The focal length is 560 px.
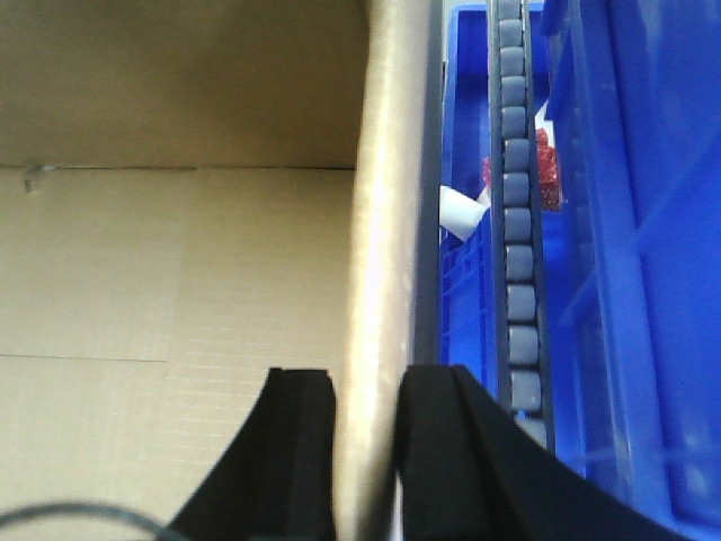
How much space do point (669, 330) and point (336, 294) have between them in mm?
169

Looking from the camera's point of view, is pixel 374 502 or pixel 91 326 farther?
pixel 91 326

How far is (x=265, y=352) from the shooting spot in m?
0.319

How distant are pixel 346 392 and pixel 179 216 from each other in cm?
27.7

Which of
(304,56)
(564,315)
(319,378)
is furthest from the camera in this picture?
(564,315)

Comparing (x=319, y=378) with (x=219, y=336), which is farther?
(x=219, y=336)

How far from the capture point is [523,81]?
0.538 m

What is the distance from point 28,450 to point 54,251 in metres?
0.118

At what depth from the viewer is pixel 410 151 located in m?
0.119

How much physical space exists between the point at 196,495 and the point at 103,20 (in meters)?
0.211

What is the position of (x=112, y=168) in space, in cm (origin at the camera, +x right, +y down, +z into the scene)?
(-16.1, -5.3, 36.9)

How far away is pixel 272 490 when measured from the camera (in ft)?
0.259

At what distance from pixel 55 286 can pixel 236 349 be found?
12.4 centimetres

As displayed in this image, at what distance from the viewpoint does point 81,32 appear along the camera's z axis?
234 millimetres

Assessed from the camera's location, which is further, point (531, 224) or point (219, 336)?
point (531, 224)

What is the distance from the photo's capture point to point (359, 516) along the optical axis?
0.285 feet

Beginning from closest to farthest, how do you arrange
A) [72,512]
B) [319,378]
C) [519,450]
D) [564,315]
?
1. [519,450]
2. [319,378]
3. [72,512]
4. [564,315]

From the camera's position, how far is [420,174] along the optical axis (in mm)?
120

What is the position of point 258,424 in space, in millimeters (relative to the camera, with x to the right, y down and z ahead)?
(-17, 30, 96)

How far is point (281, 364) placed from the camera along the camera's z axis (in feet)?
1.030

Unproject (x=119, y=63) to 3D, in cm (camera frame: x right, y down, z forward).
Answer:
(-10.7, -8.4, 25.5)

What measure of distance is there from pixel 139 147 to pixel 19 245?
0.105m

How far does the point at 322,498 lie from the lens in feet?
0.261
